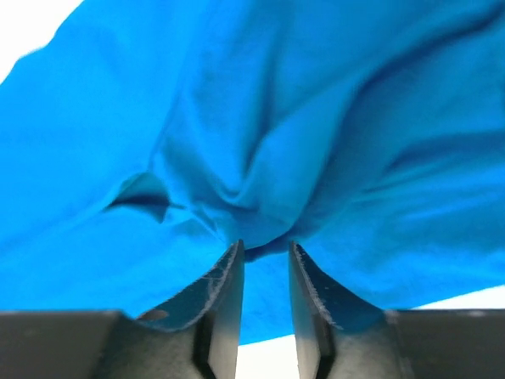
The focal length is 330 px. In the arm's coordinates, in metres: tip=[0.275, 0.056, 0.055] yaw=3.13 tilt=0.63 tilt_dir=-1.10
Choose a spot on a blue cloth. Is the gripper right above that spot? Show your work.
Blue cloth: pixel (368, 132)
Where the gripper would land: (277, 235)
Offset right in the image ≈ 0.039 m
Offset up in the image ≈ 0.051 m
Image right, in the arm's axes = (cos(yaw), sin(yaw)) = (cos(3.13), sin(3.13)) = (-1.000, 0.012)
Image up, in the arm's axes = (-sin(yaw), cos(yaw)) = (-0.012, -1.000)
Move = offset right × image right + offset up × image up = 0.039 × (-1.000, 0.012) + 0.051 × (-0.012, -1.000) = (-0.040, -0.051) m
Target = tip + move = (0.275, 0.056) + (-0.040, -0.051) = (0.235, 0.005) m
Distance to move = √((-0.040)² + (-0.051)²) = 0.065 m
Lined up (within 0.02 m)? 0.065 ≥ 0.02, so no
